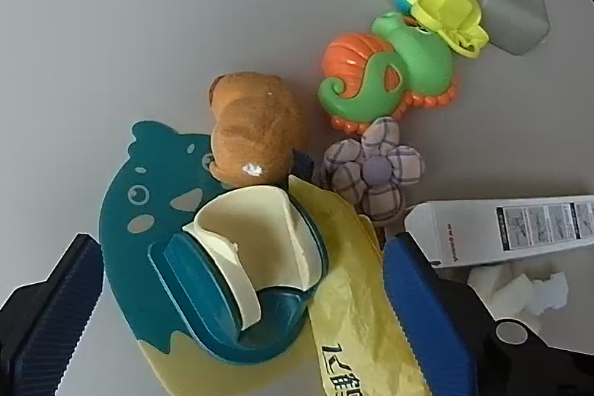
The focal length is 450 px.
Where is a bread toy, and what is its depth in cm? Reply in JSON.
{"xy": [255, 125], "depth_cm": 14.3}
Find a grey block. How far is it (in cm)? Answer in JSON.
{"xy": [517, 11], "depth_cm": 21.8}
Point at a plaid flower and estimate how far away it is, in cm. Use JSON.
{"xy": [375, 169], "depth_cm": 16.8}
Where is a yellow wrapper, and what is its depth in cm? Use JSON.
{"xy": [378, 372], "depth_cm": 11.8}
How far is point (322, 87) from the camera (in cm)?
17.9
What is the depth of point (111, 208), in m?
0.150
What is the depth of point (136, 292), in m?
0.141
